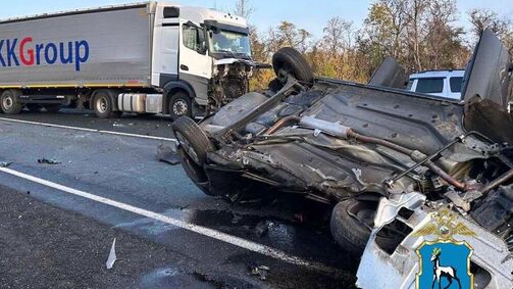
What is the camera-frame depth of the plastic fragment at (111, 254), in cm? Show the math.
Opposite edges: (116, 238), (106, 268)
Physical size across the line of sight ≈ 24.0 cm
Apparent size = √((116 - 106)² + (268 - 238)²) = 32 px
Focal length ≈ 470 px
Depth = focal length × physical size / apparent size = 470 × 24.0 / 32 = 352.5 cm
